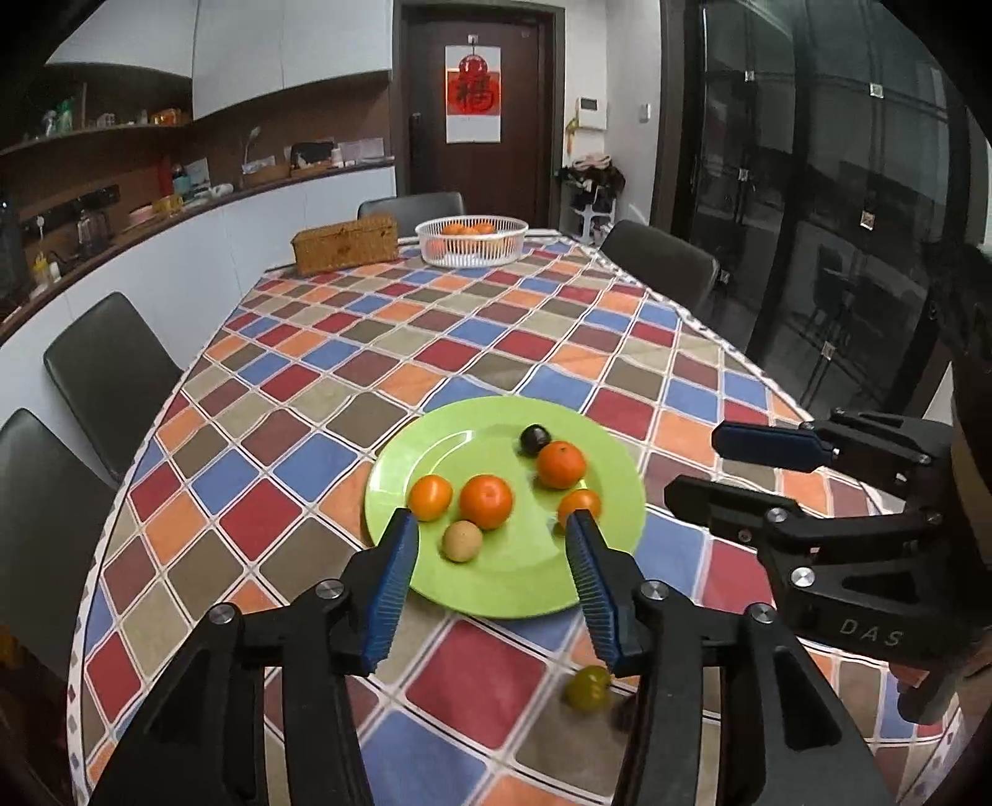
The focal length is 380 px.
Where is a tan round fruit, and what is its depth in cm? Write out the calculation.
Pixel: (463, 538)
Endpoints: (442, 541), (482, 541)
Apparent size = 482 - 442 = 40 px
Actual size: about 2.7 cm
Depth = focal length * actual size / apparent size = 380 * 2.7 / 40 = 25.6 cm
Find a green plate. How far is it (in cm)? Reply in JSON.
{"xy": [518, 578], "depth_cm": 24.0}
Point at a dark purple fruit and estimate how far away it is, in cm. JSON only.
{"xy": [535, 438], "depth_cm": 32.9}
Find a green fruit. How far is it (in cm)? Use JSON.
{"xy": [587, 692], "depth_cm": 16.9}
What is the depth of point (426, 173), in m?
1.90
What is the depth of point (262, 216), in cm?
141.2
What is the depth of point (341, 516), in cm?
29.0
